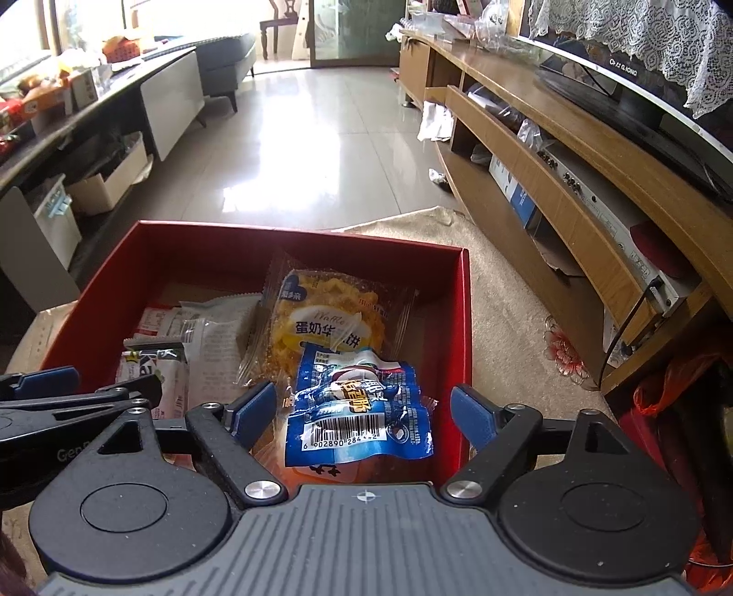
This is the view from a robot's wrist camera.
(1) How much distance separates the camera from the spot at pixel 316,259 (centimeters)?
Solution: 24.8 centimeters.
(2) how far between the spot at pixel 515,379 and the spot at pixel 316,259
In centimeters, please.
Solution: 17.6 centimeters.
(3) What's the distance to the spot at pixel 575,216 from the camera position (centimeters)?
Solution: 35.1 centimeters.
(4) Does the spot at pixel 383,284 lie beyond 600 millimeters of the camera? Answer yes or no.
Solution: No.
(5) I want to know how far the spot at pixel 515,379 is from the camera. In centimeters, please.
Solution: 24.1 centimeters.
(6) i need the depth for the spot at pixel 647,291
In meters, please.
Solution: 0.255 meters.
